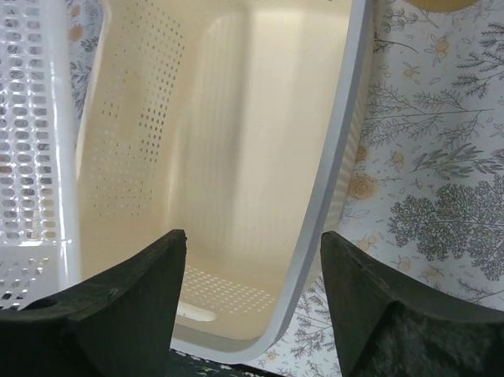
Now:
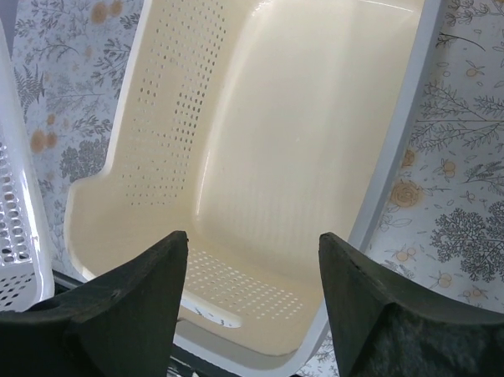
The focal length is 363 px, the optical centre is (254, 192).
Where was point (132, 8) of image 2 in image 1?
[92, 32]
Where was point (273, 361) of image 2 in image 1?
[243, 344]
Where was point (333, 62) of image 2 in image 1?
[287, 71]
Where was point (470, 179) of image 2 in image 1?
[418, 168]
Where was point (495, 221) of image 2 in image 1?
[442, 204]
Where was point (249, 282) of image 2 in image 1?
[221, 284]
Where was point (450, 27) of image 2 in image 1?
[387, 34]
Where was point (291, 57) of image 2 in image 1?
[247, 68]
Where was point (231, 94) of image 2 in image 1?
[193, 107]
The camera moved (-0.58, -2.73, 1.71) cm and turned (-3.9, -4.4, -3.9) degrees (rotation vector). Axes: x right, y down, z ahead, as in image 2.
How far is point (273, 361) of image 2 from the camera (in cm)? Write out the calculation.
Same point in image 1: (243, 344)
Lens distortion: small
Without the rotation = (243, 344) rotated by (3.9, 4.4, 3.9) degrees = (262, 316)
Disparity in y = 316 - 361 = -45 px
Pixels from centre = 316 - 192 = 124 px
Depth = (focal length · move down - pixels from centre · move ahead) / disparity = (363 · (-2.73) - 124 · 1.71) / (-45) = (-990.99 - 212.04) / (-45) = -1203.03 / (-45) = 26.7 cm
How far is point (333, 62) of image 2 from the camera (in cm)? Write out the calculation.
Same point in image 1: (287, 71)
Lens distortion: small
Without the rotation = (287, 71) rotated by (3.9, 4.4, 3.9) degrees = (326, 45)
Disparity in y = 45 - 62 = -17 px
Pixels from centre = 45 - 192 = -147 px
Depth = (focal length · move down - pixels from centre · move ahead) / disparity = (363 · (-2.73) - (-147) · 1.71) / (-17) = (-990.99 - (-251.37)) / (-17) = -739.62 / (-17) = 43.5 cm
